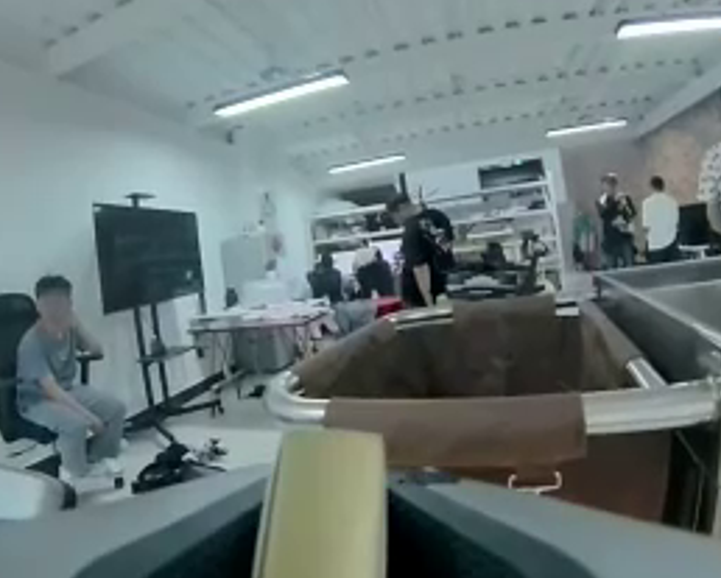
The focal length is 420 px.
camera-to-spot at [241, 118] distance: 418 cm
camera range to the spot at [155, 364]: 317 cm
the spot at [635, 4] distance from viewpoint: 256 cm
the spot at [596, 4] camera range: 262 cm
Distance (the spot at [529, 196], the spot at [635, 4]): 212 cm
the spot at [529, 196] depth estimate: 424 cm
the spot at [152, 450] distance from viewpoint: 257 cm
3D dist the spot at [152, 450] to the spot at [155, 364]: 81 cm
